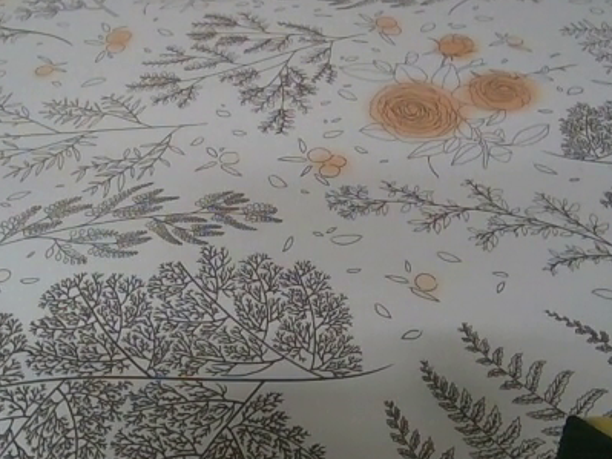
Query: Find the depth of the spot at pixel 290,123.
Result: roughly 26.1 centimeters
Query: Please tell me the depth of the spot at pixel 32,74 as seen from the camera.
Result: roughly 28.3 centimeters
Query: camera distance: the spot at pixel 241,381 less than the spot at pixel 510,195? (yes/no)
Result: yes
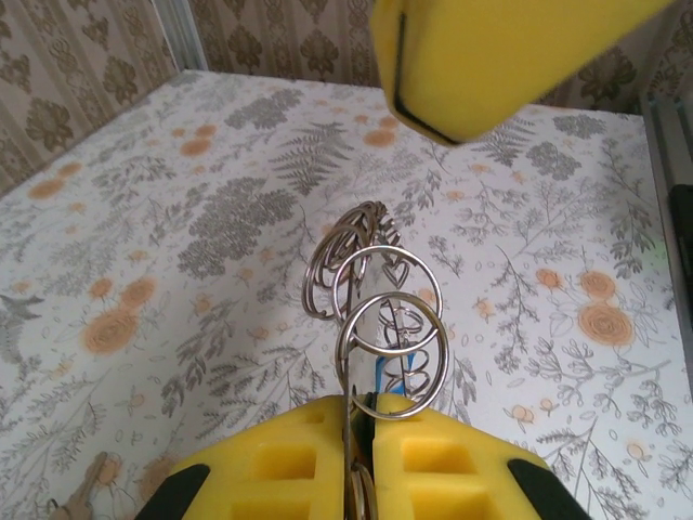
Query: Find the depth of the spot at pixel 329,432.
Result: roughly 7.4 centimeters
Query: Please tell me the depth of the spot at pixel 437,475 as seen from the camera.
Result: roughly 6.1 centimeters
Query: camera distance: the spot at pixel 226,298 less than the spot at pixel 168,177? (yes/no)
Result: yes
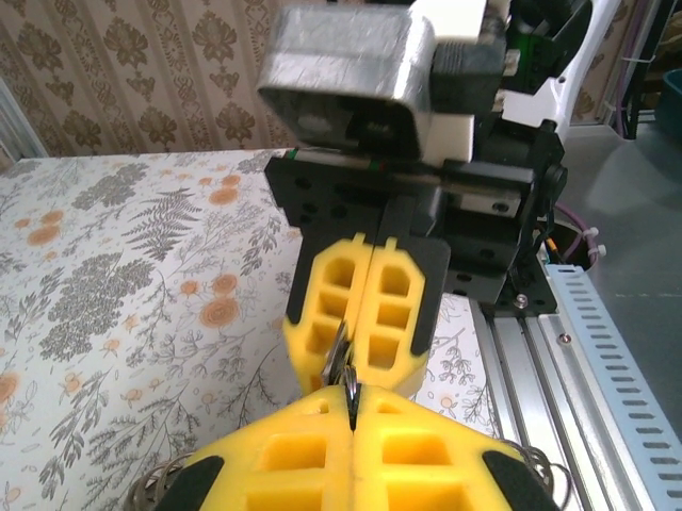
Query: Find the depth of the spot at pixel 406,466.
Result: roughly 6.2 centimeters
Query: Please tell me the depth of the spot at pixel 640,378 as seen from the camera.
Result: roughly 34.4 centimeters
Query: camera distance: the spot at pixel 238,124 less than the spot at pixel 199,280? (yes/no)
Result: no
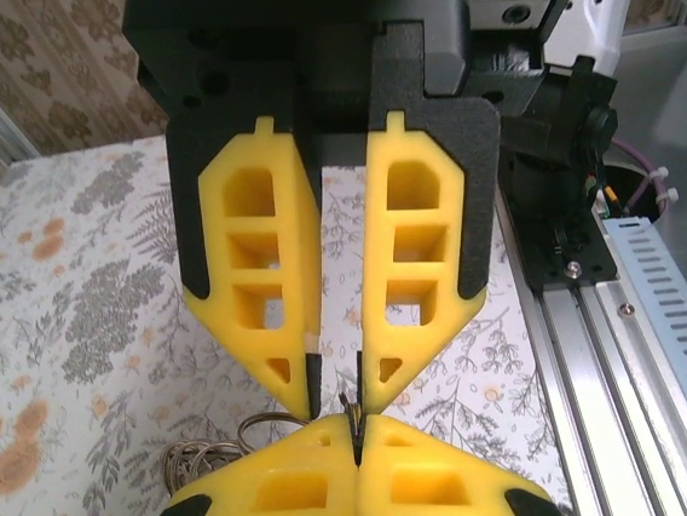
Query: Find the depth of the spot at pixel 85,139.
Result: roughly 79.1 centimeters
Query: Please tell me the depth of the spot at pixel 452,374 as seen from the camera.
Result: roughly 36.2 centimeters
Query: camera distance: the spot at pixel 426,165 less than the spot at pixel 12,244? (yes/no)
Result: yes
